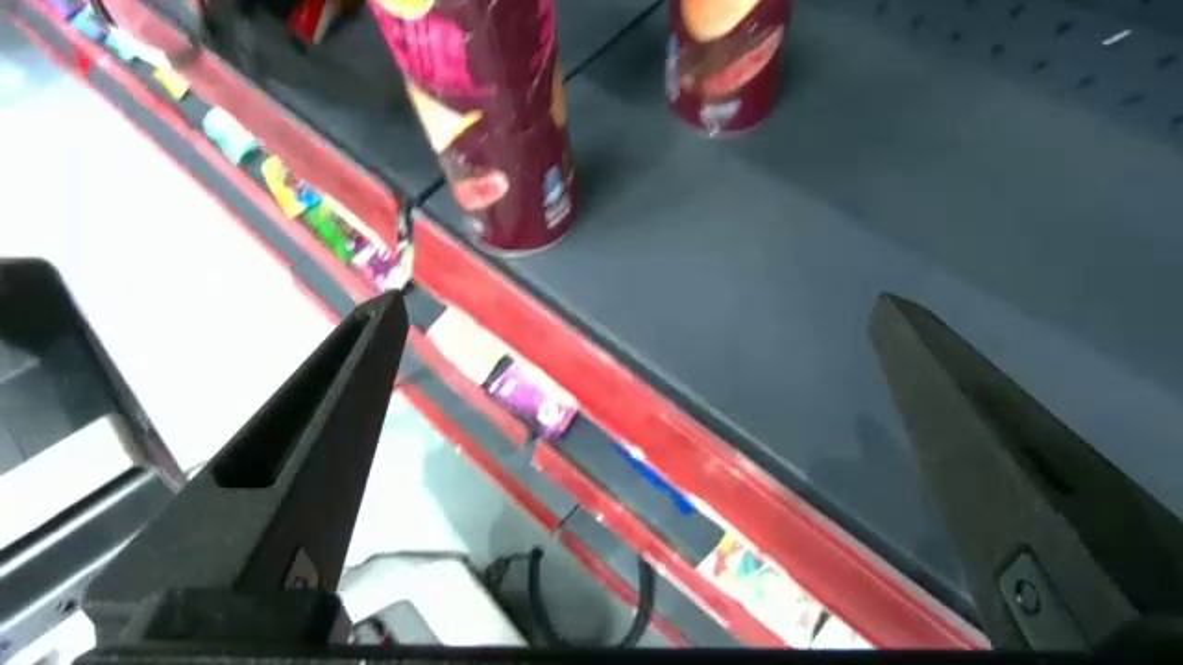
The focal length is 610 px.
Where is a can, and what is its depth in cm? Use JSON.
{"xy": [729, 34], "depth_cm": 29.9}
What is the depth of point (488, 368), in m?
0.756
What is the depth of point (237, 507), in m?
0.075
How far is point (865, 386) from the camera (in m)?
0.278
